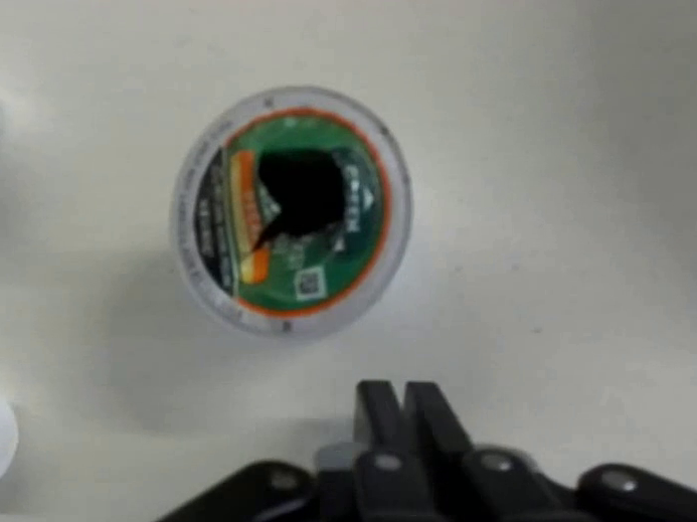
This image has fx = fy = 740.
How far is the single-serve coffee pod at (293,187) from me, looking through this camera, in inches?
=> 5.5 inches
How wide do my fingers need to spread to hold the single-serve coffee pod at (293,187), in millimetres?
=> 47 millimetres
